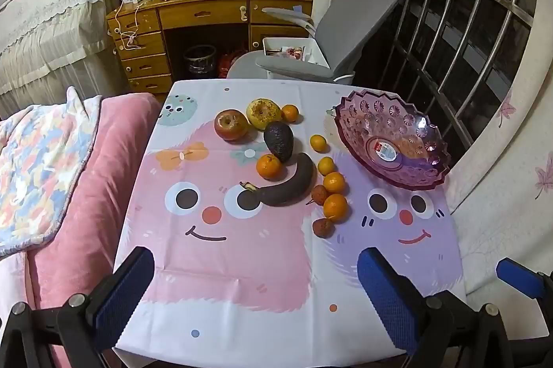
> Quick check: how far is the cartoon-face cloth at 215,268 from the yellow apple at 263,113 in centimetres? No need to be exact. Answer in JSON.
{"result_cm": 31}
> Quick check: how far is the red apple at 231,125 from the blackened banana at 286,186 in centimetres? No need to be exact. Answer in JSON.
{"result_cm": 16}
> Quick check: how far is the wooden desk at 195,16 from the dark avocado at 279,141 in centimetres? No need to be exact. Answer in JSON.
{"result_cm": 107}
